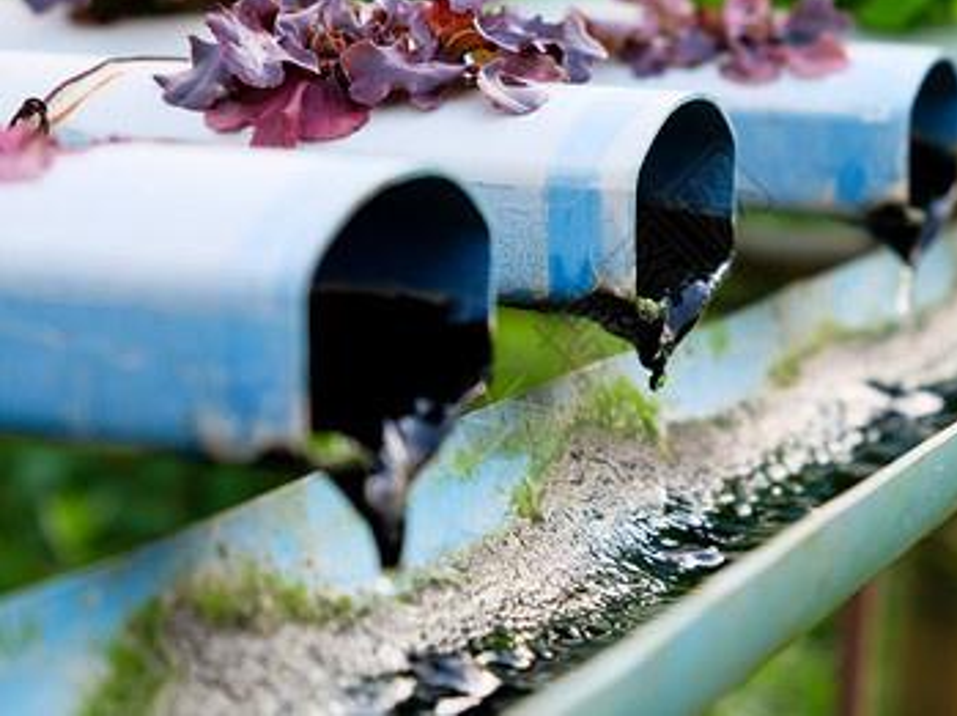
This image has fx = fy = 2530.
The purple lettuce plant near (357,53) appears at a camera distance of 30.9 inches.
